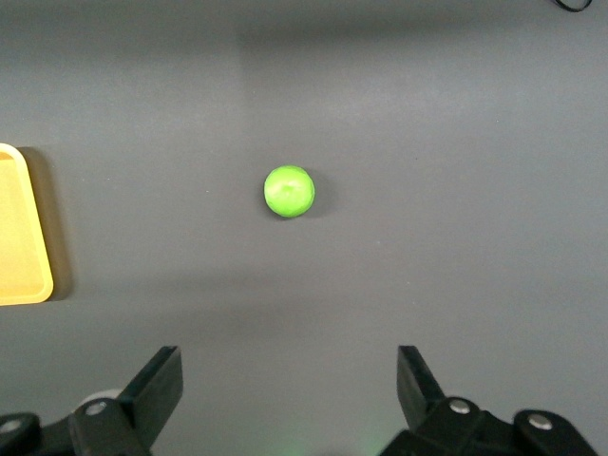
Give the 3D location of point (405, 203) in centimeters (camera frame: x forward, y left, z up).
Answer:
(59.8, -16.1, 4.2)

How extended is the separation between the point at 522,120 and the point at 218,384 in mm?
683

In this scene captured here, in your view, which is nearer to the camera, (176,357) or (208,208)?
(176,357)

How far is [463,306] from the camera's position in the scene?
630mm

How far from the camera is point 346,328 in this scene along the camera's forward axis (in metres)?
0.644

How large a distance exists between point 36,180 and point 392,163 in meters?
0.589

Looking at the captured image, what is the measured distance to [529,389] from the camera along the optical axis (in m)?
0.659

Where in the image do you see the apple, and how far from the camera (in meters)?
(289,190), 0.528 meters

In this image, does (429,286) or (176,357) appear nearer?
(176,357)

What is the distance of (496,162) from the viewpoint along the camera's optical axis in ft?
1.907

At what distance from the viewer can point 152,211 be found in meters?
0.612

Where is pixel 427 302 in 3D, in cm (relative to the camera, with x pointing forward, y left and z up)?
(63.1, -20.9, -12.6)

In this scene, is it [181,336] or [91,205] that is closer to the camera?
[91,205]

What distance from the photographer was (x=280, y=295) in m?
0.636

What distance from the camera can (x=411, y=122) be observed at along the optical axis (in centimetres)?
57.3

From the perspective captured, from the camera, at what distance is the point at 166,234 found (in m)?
0.620

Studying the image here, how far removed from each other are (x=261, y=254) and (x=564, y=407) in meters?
0.616

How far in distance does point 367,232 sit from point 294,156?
0.171 meters
